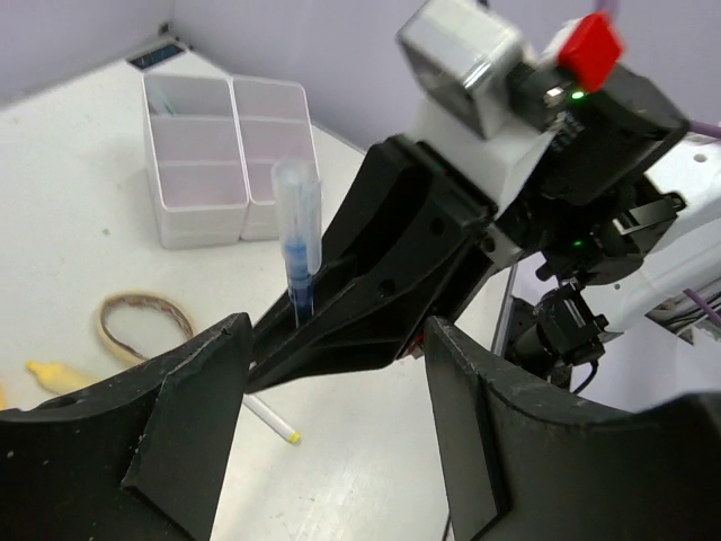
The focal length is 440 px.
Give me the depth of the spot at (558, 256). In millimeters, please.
Around 267mm.
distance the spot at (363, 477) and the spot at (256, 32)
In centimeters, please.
Around 71.4cm.
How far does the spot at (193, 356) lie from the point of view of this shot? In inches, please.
Around 4.0in.
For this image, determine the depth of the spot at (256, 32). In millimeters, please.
Around 753mm.
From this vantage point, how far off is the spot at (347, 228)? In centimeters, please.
Around 19.8cm.
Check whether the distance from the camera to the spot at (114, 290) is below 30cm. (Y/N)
N.
